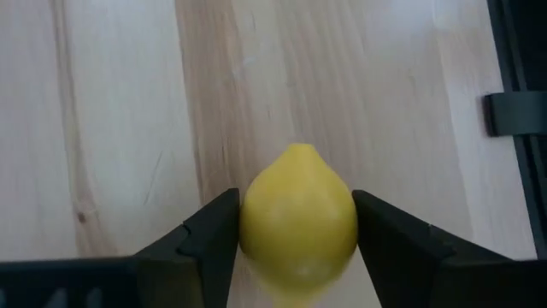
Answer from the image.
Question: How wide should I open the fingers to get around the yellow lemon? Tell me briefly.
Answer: About 4.1 cm, judging by the image.

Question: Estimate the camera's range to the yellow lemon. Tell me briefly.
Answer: Maybe 8.5 cm.

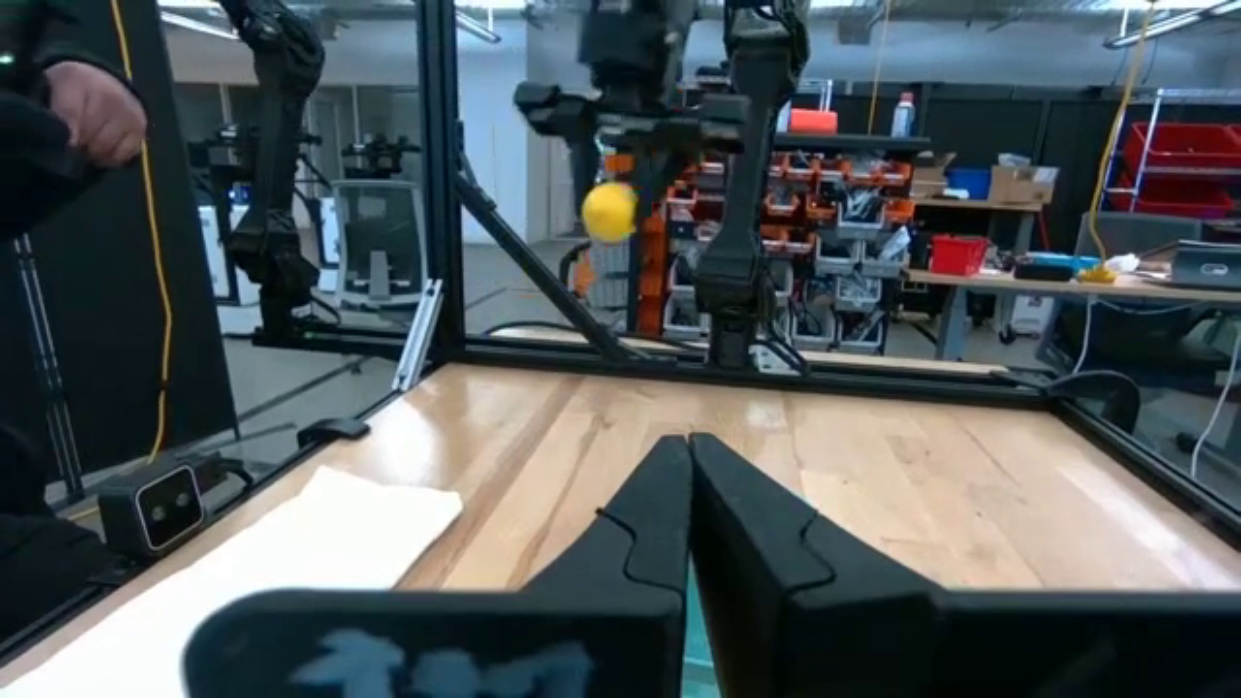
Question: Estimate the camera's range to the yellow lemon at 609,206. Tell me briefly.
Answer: Maybe 46.2 cm.

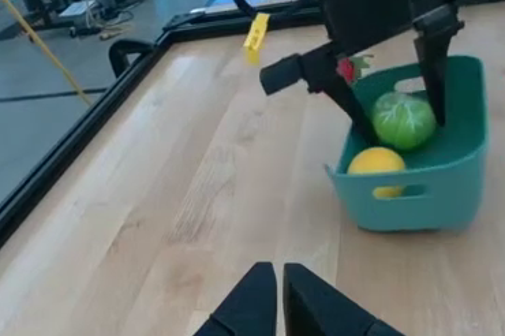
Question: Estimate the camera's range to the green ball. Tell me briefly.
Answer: Maybe 34.4 cm.

